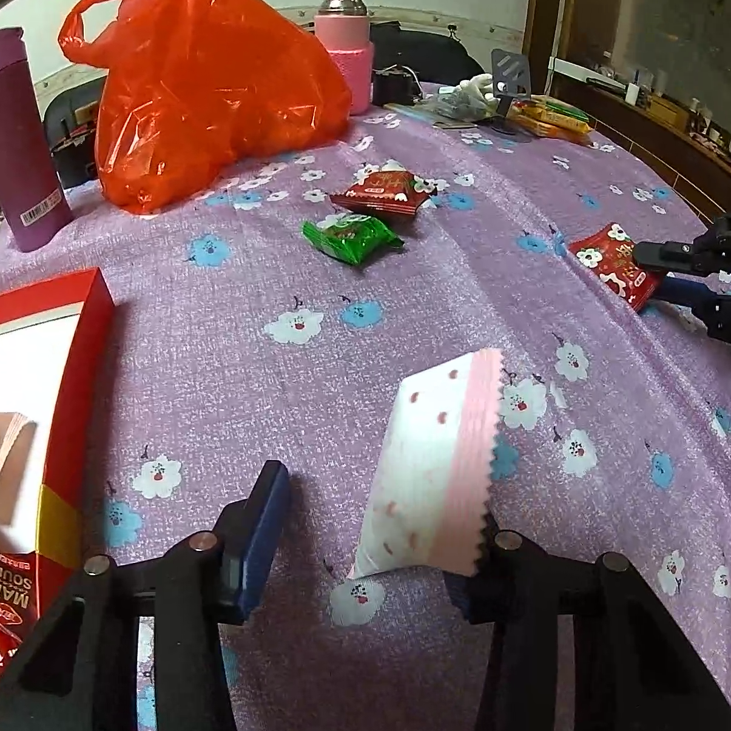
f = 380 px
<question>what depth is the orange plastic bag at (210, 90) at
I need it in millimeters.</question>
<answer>223</answer>
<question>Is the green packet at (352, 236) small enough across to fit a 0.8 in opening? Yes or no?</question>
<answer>No</answer>
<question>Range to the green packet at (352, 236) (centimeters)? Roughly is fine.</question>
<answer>19</answer>
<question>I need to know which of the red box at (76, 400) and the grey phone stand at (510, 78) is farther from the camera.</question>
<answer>grey phone stand</answer>
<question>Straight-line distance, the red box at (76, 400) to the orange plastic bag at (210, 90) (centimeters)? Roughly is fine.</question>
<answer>26</answer>
